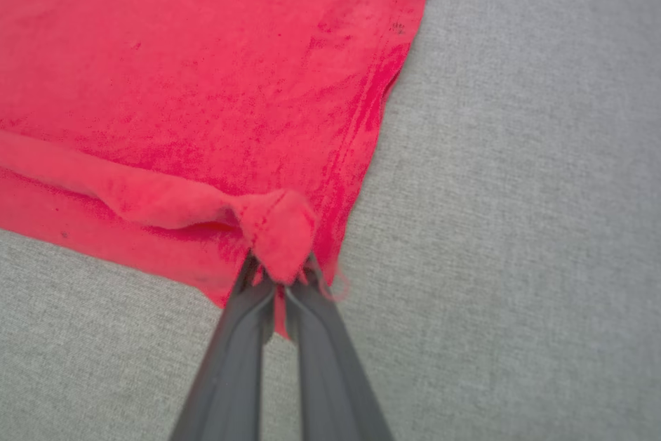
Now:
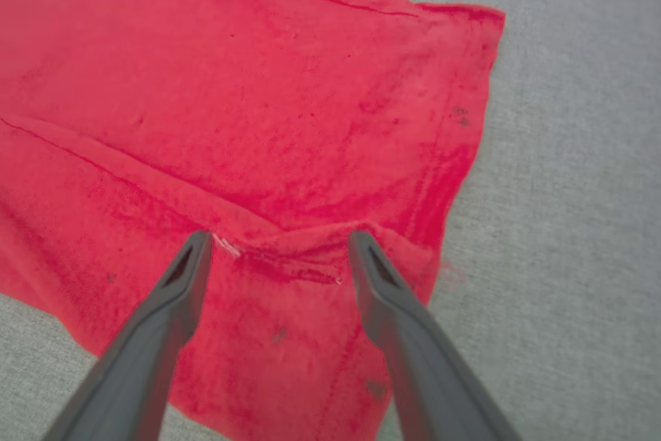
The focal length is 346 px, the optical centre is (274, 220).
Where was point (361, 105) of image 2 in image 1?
[319, 27]
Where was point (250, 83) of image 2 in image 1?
[229, 13]
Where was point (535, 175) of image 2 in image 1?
[460, 74]
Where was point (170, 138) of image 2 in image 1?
[163, 56]
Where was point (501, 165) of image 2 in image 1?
[432, 68]
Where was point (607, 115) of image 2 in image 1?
[523, 31]
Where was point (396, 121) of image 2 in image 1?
[347, 37]
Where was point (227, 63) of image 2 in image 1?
[209, 0]
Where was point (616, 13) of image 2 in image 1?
out of view
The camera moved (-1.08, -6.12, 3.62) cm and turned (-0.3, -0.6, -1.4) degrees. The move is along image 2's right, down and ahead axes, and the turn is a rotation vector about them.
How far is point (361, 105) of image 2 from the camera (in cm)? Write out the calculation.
Same point in image 1: (319, 27)
Lens distortion: small
Without the rotation = (319, 27) rotated by (0.3, 0.6, 1.4) degrees = (328, 26)
Disparity in y = 26 - 105 = -79 px
Pixels from centre = 26 - 220 = -194 px
Depth = (focal length × move down - pixels from centre × move ahead) / disparity = (346 × (-6.12) - (-194) × 3.62) / (-79) = (-2117.52 - (-702.28)) / (-79) = -1415.24 / (-79) = 17.9 cm
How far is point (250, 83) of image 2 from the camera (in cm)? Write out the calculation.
Same point in image 1: (229, 13)
Lens distortion: small
Without the rotation = (229, 13) rotated by (0.3, 0.6, 1.4) degrees = (238, 10)
Disparity in y = 10 - 83 = -73 px
Pixels from centre = 10 - 220 = -210 px
Depth = (focal length × move down - pixels from centre × move ahead) / disparity = (346 × (-6.12) - (-210) × 3.62) / (-73) = (-2117.52 - (-760.2)) / (-73) = -1357.32 / (-73) = 18.6 cm
